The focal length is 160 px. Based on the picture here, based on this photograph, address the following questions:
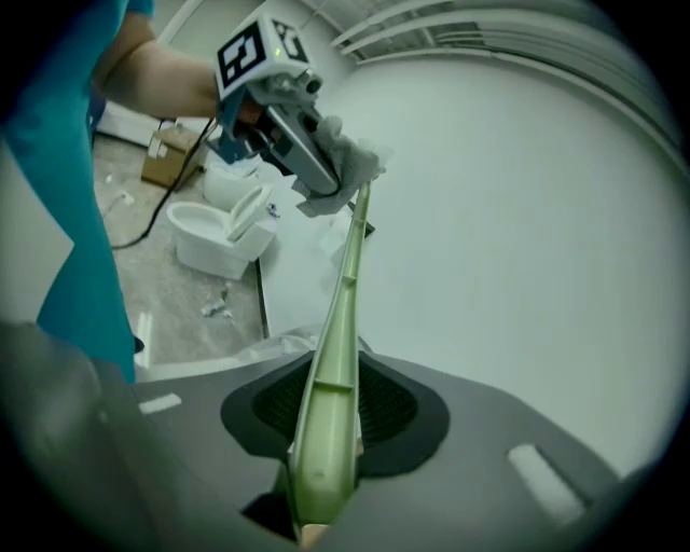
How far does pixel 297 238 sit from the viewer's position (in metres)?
1.092

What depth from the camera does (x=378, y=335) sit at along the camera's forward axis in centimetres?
60.8

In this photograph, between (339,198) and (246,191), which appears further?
(246,191)

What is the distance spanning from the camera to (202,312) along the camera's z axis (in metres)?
0.862

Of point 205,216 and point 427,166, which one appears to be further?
point 205,216

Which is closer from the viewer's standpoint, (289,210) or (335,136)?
(335,136)

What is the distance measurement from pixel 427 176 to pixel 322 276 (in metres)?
0.692

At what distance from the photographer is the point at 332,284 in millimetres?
814

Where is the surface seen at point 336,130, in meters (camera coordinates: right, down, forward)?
(-0.004, -0.122, 0.115)

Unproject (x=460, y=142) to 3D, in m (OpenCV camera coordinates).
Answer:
(0.508, -0.547, 0.482)

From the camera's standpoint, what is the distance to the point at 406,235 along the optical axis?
24.03 inches

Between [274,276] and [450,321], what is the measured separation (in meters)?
1.133

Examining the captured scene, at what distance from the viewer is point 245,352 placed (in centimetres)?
49.7

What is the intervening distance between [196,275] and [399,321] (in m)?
1.357

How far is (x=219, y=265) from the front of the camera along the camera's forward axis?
103.9 centimetres

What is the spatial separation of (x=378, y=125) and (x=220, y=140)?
1095mm

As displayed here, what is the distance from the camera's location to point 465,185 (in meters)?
0.472

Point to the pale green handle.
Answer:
(337, 368)
